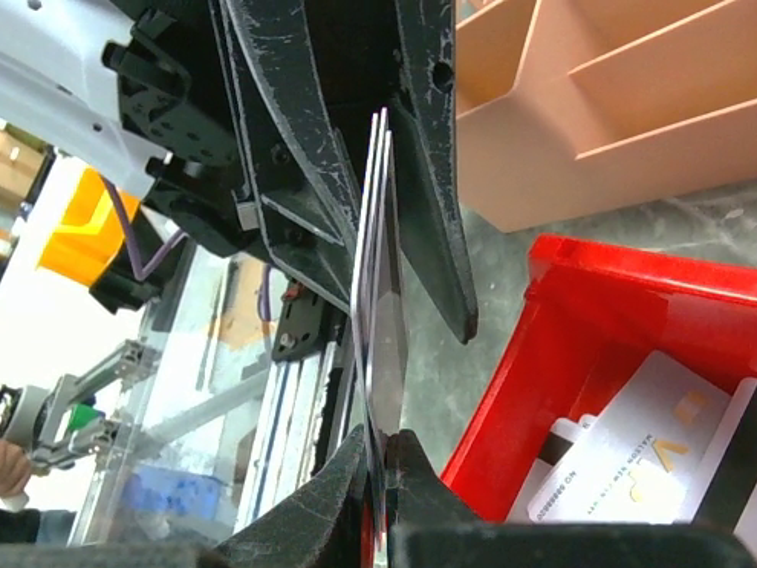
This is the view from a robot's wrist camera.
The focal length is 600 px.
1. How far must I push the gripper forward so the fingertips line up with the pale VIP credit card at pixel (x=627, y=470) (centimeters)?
Approx. 3.0 centimeters
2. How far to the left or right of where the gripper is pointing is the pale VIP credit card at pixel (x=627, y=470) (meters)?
Right: 0.085 meters
